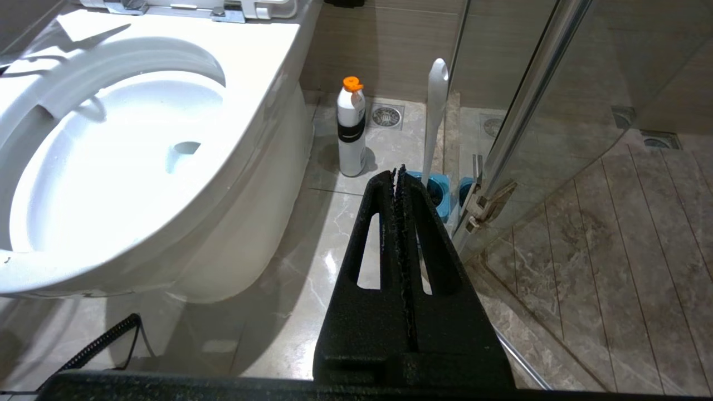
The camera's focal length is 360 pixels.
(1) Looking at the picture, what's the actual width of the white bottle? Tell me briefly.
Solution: I'd put it at 0.061 metres.
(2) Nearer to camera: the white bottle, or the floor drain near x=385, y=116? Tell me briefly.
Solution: The white bottle, I think.
